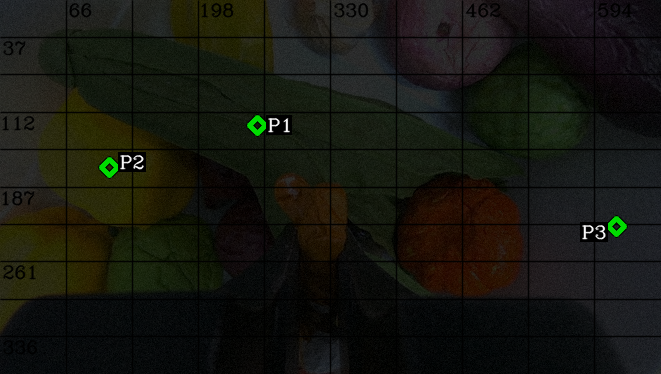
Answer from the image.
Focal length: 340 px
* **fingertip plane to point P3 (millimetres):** 15
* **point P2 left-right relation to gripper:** left
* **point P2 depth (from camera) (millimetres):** 162
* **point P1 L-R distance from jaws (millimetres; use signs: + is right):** -26
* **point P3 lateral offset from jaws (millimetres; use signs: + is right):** 152
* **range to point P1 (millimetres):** 138
